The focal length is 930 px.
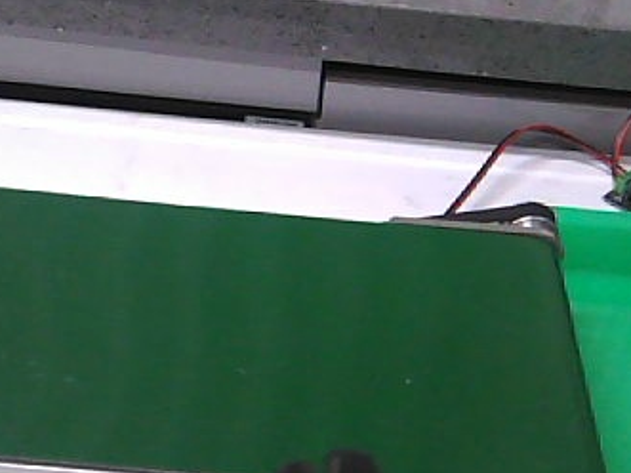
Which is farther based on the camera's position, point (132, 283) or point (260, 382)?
point (132, 283)

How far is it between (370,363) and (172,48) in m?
0.293

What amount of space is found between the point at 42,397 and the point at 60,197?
11.7cm

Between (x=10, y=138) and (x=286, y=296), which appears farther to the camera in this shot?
(x=10, y=138)

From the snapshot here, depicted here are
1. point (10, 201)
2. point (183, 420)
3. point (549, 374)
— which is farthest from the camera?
point (10, 201)

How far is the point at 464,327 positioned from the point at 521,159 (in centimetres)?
23.8

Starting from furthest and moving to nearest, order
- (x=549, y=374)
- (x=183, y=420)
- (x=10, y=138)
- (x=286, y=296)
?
(x=10, y=138) → (x=286, y=296) → (x=549, y=374) → (x=183, y=420)

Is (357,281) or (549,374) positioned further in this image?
(357,281)

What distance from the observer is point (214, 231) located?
41.0cm

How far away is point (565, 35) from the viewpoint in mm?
534

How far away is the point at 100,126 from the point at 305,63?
5.22 inches

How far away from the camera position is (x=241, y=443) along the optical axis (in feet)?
1.059

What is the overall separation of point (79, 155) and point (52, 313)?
0.212m

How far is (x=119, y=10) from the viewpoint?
0.550 meters

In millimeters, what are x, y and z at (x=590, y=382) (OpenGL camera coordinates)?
(131, -69, -441)

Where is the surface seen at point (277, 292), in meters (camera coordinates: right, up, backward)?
(-0.016, -0.023, -0.382)

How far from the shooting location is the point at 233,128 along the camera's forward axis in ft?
1.938

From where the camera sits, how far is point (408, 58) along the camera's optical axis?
21.73 inches

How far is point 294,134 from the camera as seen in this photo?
58.9 cm

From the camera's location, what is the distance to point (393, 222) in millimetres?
422

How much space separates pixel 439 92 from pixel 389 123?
37 millimetres

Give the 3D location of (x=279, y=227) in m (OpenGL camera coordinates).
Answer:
(-0.016, 0.004, -0.414)

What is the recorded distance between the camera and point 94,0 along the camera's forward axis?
1.794 ft
